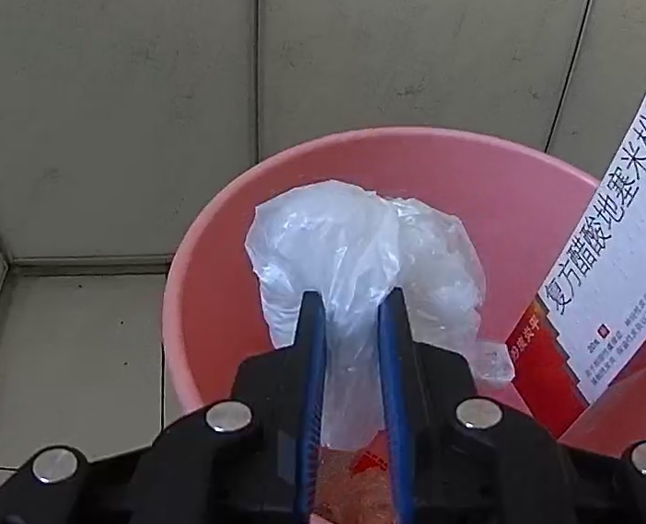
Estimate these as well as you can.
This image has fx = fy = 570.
The surface at (98, 96) is at a depth of 0.586 metres.
Measured point to point, the surface at (584, 503) and the surface at (643, 500) are 0.009 metres apart.
From the surface at (633, 314) to the surface at (40, 507) it is 0.134 metres.
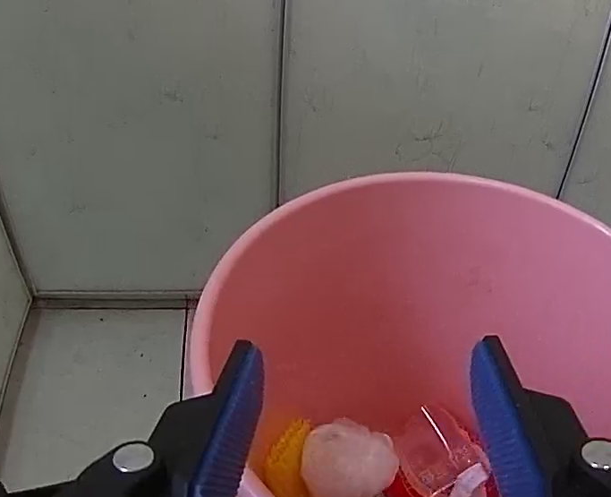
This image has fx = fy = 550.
The surface at (489, 185) is at a depth of 0.284 metres.
Measured point to point, the surface at (196, 438) and the surface at (226, 314) are 0.131 metres apart.
From the surface at (384, 250) to the surface at (501, 241) it is 0.067 metres.
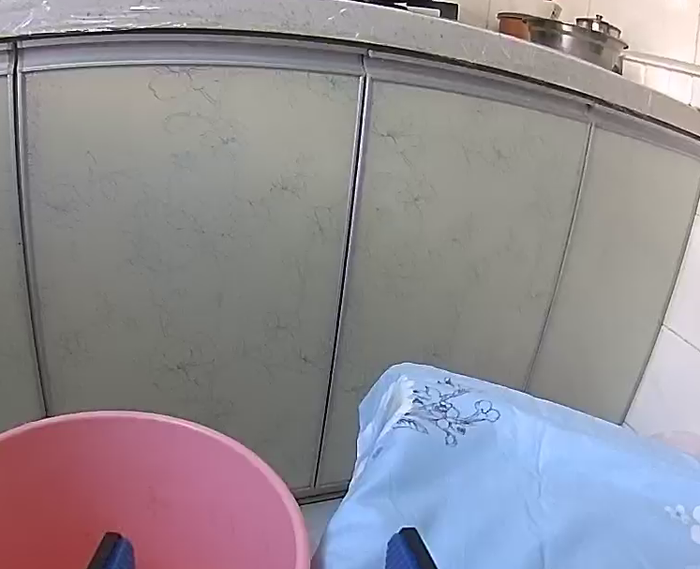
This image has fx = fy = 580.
The surface at (290, 283) is at a depth of 0.735 metres.
Measured point to point, the surface at (542, 4) and the surface at (122, 288) are 1.117 metres apart.
From the surface at (290, 283) to the surface at (496, 127) it is 0.360 metres.
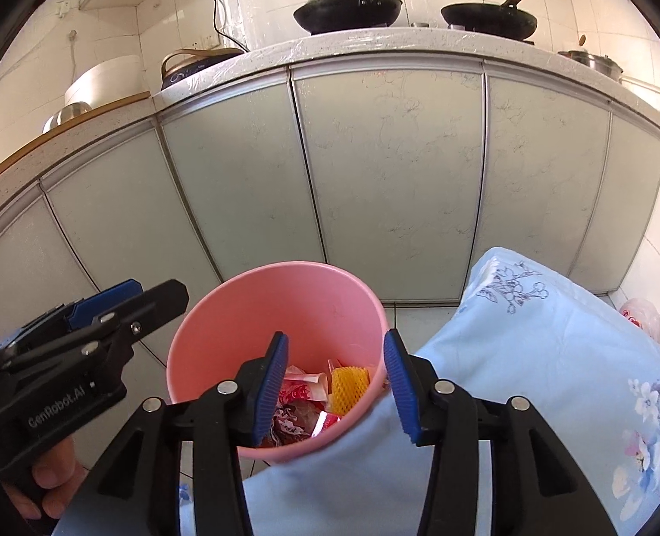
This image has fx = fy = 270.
The surface at (461, 115) is at a depth of 0.424 metres.
Measured point to point, the surface at (539, 339) and the surface at (239, 421) are 0.250 metres apart.
From the surface at (399, 124) to the surface at (461, 115) it is 0.133 metres.
